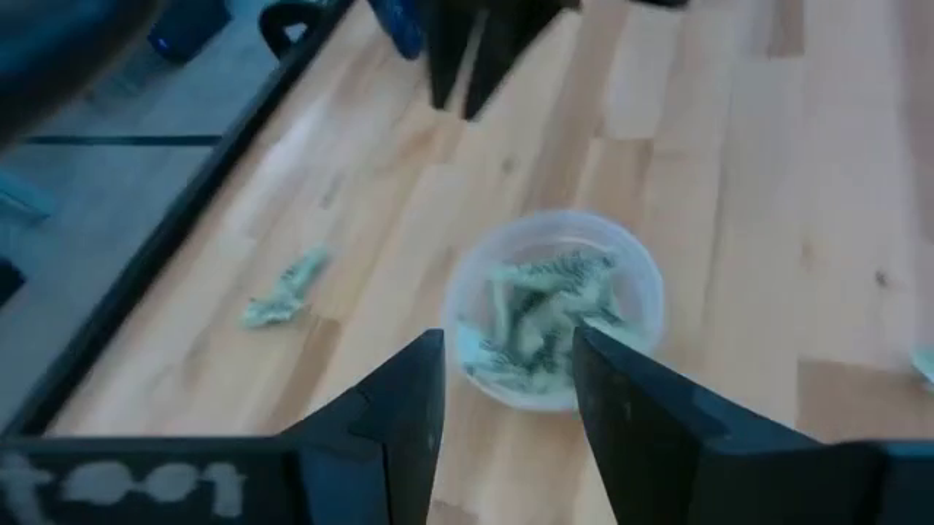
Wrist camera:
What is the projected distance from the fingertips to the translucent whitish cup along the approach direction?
In the gripper's forward direction, the gap from the tips to the translucent whitish cup measures 0.152 m.
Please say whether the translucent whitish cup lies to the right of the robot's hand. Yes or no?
Yes
